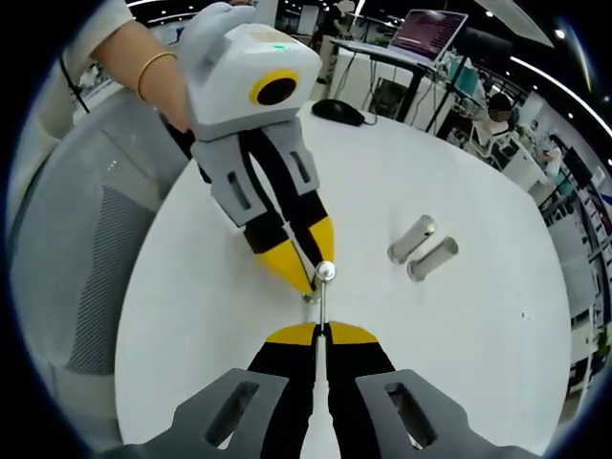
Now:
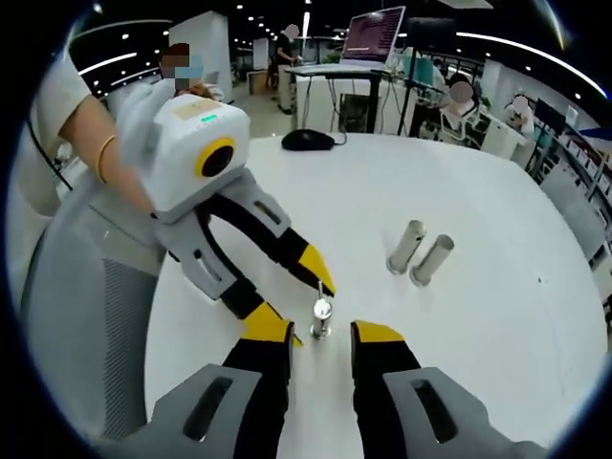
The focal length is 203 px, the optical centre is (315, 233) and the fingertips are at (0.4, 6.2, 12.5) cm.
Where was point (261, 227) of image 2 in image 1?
[288, 179]
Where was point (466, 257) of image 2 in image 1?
[463, 267]
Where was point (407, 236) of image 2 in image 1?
[416, 229]
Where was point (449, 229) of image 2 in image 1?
[457, 233]
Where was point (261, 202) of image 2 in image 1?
[298, 154]
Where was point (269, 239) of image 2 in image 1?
[290, 194]
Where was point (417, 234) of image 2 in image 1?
[426, 230]
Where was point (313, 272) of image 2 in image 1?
[318, 245]
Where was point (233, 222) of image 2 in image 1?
[263, 165]
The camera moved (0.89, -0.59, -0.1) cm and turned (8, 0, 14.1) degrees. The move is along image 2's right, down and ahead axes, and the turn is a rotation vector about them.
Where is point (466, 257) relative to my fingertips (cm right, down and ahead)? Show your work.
In image 1: (463, 267)
Lens distortion: too large to triangulate
Depth ≈ 22.1 cm
Right of the camera ≈ 20.6 cm
Down from the camera ≈ 3.3 cm
Offset = (right, down, depth) - fingertips = (20.6, 3.3, 22.1) - (0.4, 6.2, 12.5) = (20.2, -2.9, 9.6) cm
If I closed now, would that point be between the fingertips? no
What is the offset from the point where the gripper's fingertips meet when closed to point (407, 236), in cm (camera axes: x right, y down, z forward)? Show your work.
In image 1: (416, 229)
Lens distortion: small
Corrected for the turn = (416, 229) rotated by (-8, 0, -14.1) degrees = (415, 233)
Parallax in x = 415 - 407 = 8 px, too small to triangulate
Depth ≈ 17.5 cm
Right of the camera ≈ 8.5 cm
Down from the camera ≈ 0.3 cm
Offset = (right, down, depth) - fingertips = (8.5, 0.3, 17.5) - (0.4, 6.2, 12.5) = (8.1, -5.9, 5.0) cm
If I closed now, would that point be between the fingertips? no
